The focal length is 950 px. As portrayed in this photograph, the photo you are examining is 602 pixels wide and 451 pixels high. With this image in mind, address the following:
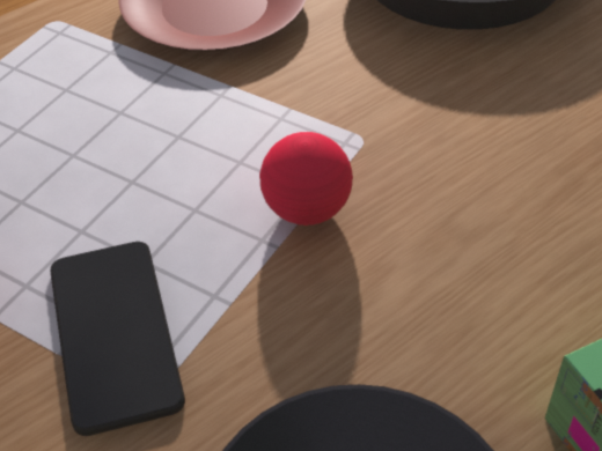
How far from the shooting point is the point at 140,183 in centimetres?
73.0

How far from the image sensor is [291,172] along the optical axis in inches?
25.56

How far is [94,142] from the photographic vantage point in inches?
30.04

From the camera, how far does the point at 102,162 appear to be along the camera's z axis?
2.451 ft

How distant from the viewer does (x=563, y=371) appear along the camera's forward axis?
0.539 m

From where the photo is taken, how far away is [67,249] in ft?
2.250

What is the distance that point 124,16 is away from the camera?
85.1 centimetres

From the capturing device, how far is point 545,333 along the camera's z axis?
62.5cm

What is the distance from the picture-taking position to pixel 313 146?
65.5cm
